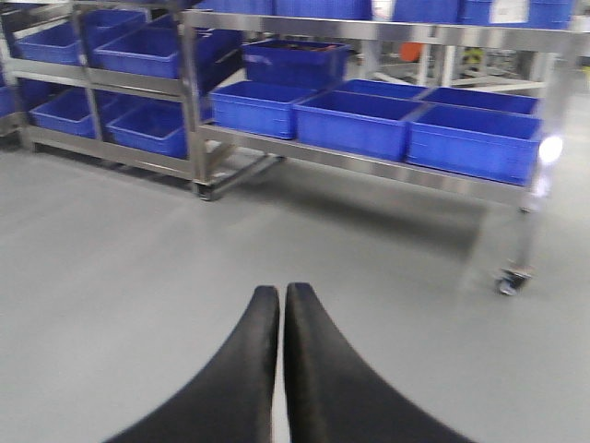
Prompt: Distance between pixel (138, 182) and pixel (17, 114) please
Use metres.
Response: 1.00

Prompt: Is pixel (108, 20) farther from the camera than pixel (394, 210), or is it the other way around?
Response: pixel (108, 20)

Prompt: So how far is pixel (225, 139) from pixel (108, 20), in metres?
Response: 1.19

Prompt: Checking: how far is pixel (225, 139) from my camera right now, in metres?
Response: 2.05

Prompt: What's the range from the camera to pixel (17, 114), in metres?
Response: 2.77

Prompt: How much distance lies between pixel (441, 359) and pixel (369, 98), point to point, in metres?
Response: 1.12

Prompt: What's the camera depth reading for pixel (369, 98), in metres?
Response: 2.01

